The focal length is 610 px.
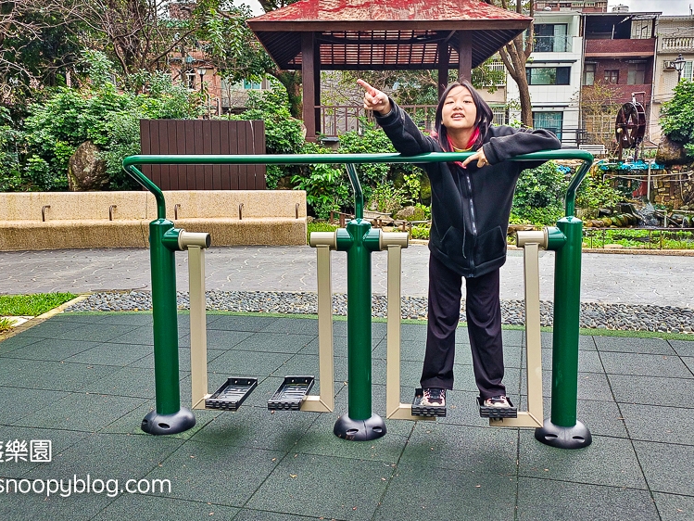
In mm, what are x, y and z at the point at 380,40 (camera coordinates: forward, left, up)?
(12748, -707, 4637)

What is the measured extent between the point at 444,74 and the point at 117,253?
8.03m

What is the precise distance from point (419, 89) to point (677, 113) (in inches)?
422

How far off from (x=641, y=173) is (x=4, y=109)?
1464cm

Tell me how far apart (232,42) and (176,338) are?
14.5 meters

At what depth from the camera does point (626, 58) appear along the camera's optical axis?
33.6m

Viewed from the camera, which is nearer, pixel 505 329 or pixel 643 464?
pixel 643 464

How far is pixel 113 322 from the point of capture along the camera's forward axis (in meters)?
4.82

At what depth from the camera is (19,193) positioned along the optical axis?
9605 mm

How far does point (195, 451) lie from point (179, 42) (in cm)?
1541

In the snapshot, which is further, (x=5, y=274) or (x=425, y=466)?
(x=5, y=274)

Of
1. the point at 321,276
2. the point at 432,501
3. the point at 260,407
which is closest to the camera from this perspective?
the point at 432,501

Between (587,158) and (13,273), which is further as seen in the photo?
(13,273)

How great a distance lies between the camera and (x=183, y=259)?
8213 millimetres

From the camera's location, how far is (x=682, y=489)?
2.11m

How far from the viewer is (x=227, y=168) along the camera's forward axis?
10.2 metres

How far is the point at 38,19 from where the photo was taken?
15538mm

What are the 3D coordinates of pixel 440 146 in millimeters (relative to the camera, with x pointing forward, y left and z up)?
(2495, -388, 470)

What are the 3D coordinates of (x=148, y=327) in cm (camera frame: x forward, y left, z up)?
(462, 149, -51)

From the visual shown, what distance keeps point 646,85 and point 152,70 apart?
92.9 ft

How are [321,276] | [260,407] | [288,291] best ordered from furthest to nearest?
[288,291]
[260,407]
[321,276]

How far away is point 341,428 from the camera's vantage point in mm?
2602

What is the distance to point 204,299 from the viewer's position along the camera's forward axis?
2.65 meters
